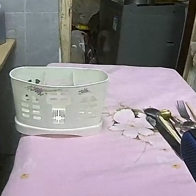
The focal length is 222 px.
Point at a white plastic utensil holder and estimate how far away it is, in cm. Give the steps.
Location: (58, 102)
Edge pixels: (13, 100), (105, 100)
Size in the image = 105 - 13 = 92 px
Actual size ≈ 17.8 cm
Distance from the camera = focal length · actual size / size in the image = 222 · 17.8 / 92 = 43.0 cm
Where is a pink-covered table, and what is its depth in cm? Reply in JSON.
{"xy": [93, 194], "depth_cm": 30.9}
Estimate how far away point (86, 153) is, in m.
0.396
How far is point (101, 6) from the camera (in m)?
1.747
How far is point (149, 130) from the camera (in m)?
0.462
